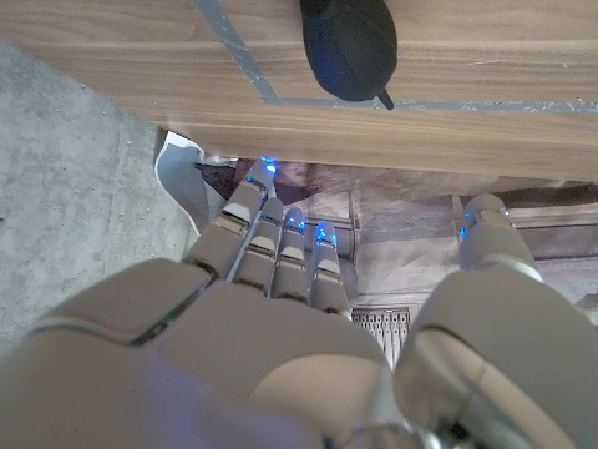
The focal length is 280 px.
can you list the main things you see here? i can see a robotic hand with blue lights on its fingers, a black bulb with a nozzle, a wooden surface with grey tape on it, and a grey floor.
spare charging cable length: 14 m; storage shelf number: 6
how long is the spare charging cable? the spare charging cable is 14 m long.
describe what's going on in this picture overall a metallic robot hand is reaching toward the edge of a wood-grain surface, with small blue lights glowing on its fingers. a dark bulb-shaped object rests on the surface near some grey tape lines. below the edge there's some crumpled-looking printed material and a bare grey floor off to the left.
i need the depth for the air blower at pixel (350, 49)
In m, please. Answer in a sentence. Its depth is about 0.150 m.
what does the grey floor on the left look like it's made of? it looks like concrete.
